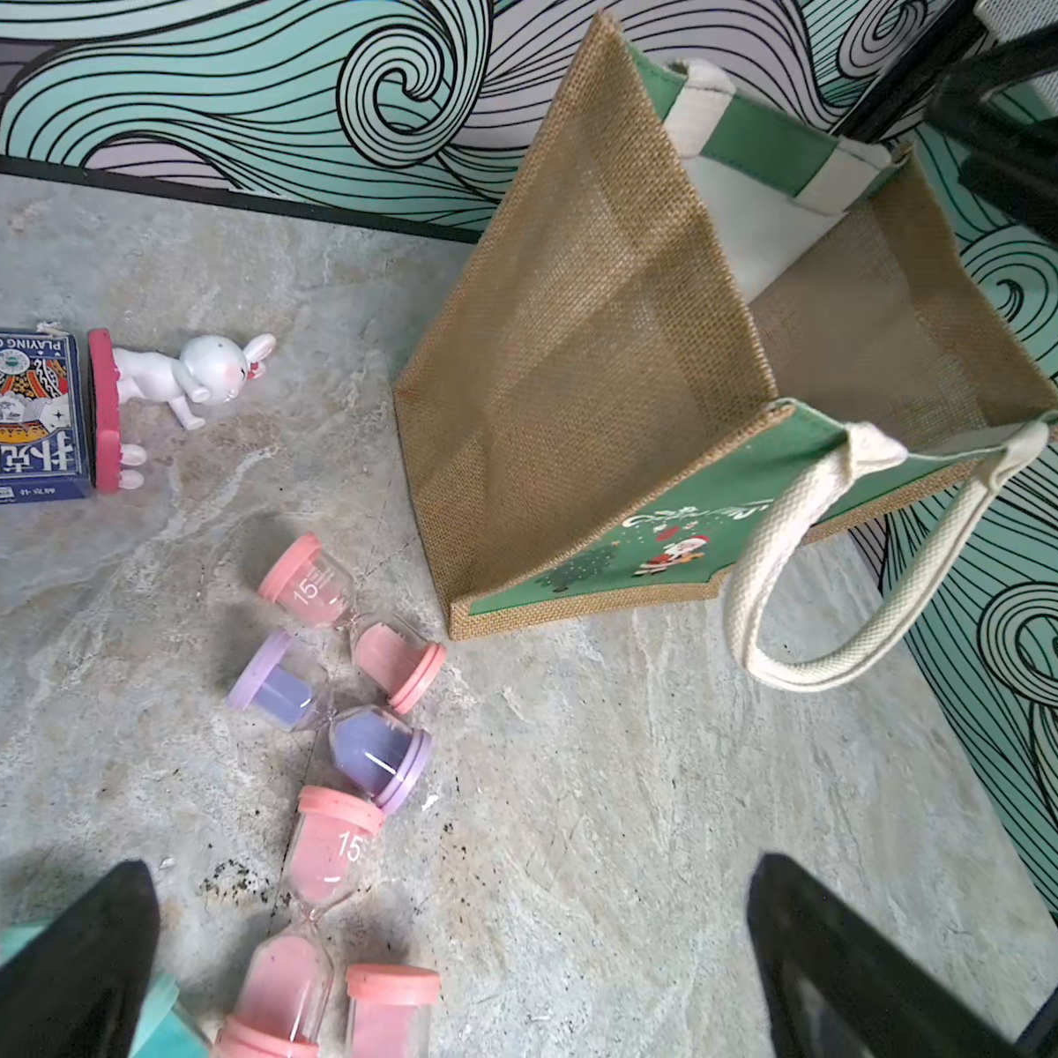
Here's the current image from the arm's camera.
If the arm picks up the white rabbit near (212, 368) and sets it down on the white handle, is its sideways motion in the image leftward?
no
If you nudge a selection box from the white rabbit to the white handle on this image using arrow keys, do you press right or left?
right
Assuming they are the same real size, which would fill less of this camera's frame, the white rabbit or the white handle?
the white rabbit
